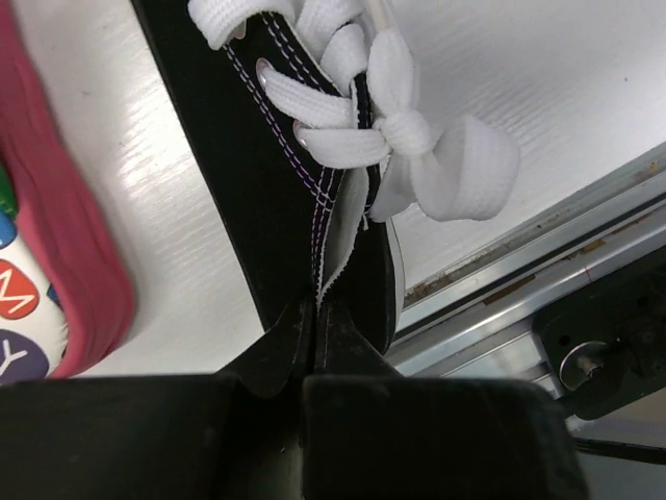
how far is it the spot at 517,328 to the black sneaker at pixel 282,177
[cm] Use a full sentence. The real-world distance between the spot at 517,328 and the black sneaker at pixel 282,177 is approximately 14.3 cm.
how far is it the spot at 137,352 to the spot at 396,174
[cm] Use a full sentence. The real-world distance between the spot at 137,352 and the spot at 396,174 is approximately 15.8 cm.
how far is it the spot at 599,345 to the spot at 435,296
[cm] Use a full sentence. The real-world distance between the spot at 599,345 and the spot at 435,296 is approximately 8.8 cm.
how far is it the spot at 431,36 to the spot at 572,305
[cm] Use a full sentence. The real-world distance between the spot at 431,36 and the spot at 572,305 is approximately 14.0 cm.
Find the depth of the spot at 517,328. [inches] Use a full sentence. Along the camera's viewing axis, the spot at 517,328 is 8.0 in out.
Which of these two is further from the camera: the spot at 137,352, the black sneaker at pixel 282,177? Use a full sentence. From the camera's viewpoint, the farther of the spot at 137,352 and the black sneaker at pixel 282,177 is the spot at 137,352.
